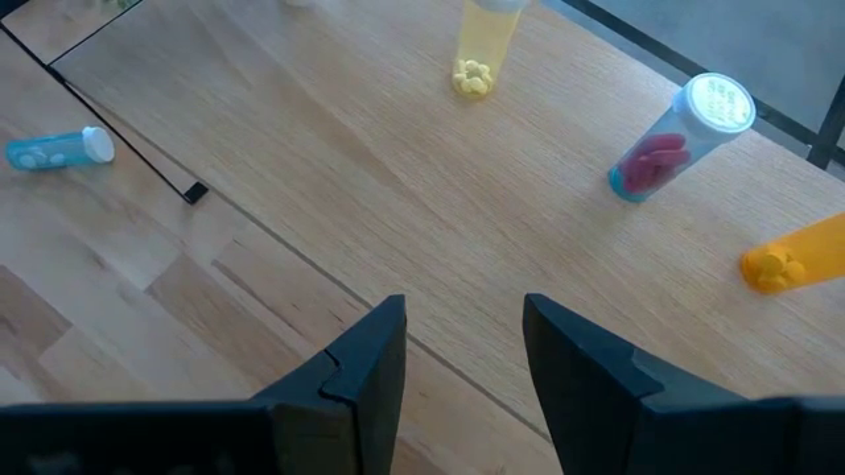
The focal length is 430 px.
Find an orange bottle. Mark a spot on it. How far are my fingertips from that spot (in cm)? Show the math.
Where the fingertips would meet: pixel (471, 311), depth: about 10.9 cm
Orange bottle: pixel (791, 257), depth: about 17.7 cm
Forward = object depth - fingertip depth = 17.7 - 10.9 = 6.8 cm
Right of the fingertips: about 14.1 cm
Down from the fingertips: about -1.0 cm
Distance = sqrt(forward^2 + right^2 + down^2) = sqrt(6.8^2 + 14.1^2 + (-1.0)^2) = 15.7 cm
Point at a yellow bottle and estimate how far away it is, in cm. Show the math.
Position in the image: (475, 52)
Opposite edges: (459, 34), (506, 52)
Span in the image = sqrt((506 - 459)^2 + (52 - 34)^2) = 50 px
Real span: about 2.3 cm
Distance from the camera = focal length * real span / span in the image = 430 * 2.3 / 50 = 19.8 cm
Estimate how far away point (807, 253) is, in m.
0.171
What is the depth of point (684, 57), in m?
1.632
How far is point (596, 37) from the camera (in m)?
0.240
